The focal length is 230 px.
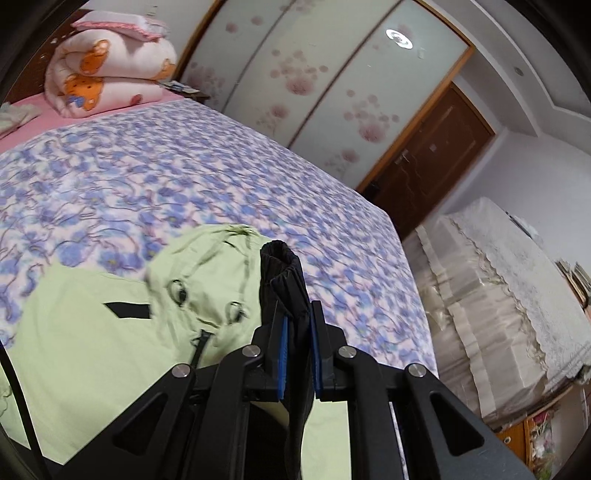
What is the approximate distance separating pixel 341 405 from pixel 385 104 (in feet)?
6.398

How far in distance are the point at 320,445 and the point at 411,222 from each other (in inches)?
114.29

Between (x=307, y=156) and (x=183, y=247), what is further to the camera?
(x=307, y=156)

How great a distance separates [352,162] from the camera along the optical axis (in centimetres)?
180.8

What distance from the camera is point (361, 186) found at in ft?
6.260

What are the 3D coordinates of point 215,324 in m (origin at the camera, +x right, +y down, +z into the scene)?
(-0.122, 0.114, 0.326)

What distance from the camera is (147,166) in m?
0.489

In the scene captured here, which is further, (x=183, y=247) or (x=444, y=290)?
(x=444, y=290)

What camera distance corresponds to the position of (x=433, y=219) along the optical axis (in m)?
1.617

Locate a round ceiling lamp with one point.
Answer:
[399, 39]

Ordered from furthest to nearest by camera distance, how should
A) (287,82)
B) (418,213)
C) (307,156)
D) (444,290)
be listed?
(418,213)
(307,156)
(287,82)
(444,290)

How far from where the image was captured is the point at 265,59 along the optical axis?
1363 millimetres

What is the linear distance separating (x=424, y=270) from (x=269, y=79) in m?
1.878

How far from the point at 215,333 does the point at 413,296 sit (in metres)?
0.703

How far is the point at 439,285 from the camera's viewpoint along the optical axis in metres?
1.176

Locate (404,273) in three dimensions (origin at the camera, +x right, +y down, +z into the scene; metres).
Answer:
(0.443, 0.091, 0.844)

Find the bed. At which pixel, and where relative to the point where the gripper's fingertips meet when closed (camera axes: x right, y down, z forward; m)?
(185, 177), offset (-0.295, -0.232, 0.415)

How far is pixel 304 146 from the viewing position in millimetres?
1788

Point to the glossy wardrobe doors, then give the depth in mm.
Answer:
(325, 81), 1433 mm

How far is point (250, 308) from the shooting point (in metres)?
0.348
